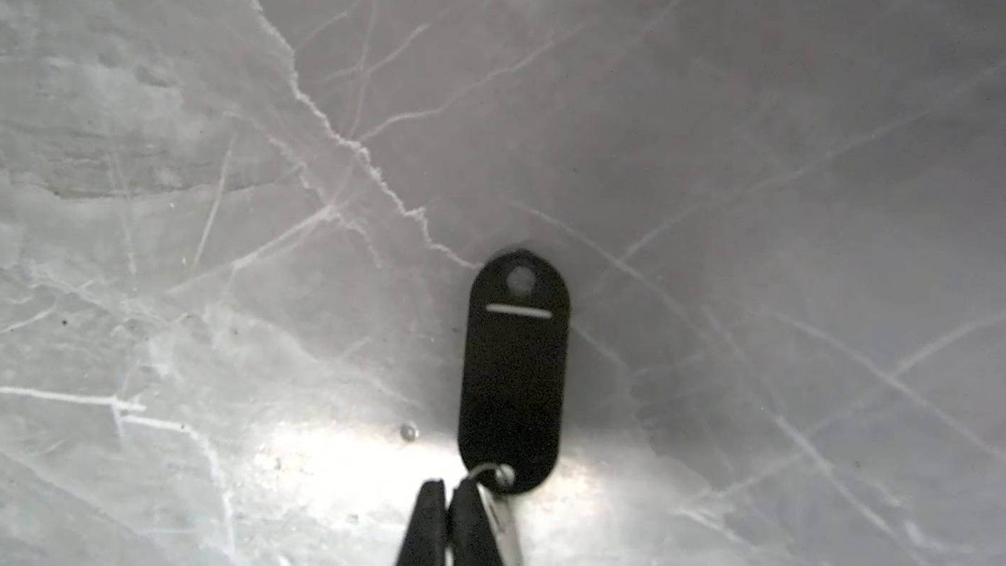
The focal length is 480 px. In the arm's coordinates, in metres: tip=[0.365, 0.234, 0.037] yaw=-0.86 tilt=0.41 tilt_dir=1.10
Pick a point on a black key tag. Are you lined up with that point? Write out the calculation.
Black key tag: at (522, 307)
Where the gripper would land: (455, 447)
Offset right in the picture ≈ 0.015 m
Offset up in the picture ≈ 0.032 m
Picture right, in the arm's axes = (cos(yaw), sin(yaw)) = (cos(-0.86), sin(-0.86)) = (0.652, -0.758)
Picture up, in the arm's axes = (-sin(yaw), cos(yaw)) = (0.758, 0.652)
Move = offset right × picture right + offset up × picture up = 0.015 × (0.652, -0.758) + 0.032 × (0.758, 0.652) = (0.034, 0.009) m
Target = tip + move = (0.365, 0.234) + (0.034, 0.009) = (0.399, 0.243) m
Length of the move = √(0.034² + 0.009²) = 0.035 m
Lined up (within 0.02 m)? 0.035 ≥ 0.02, so no
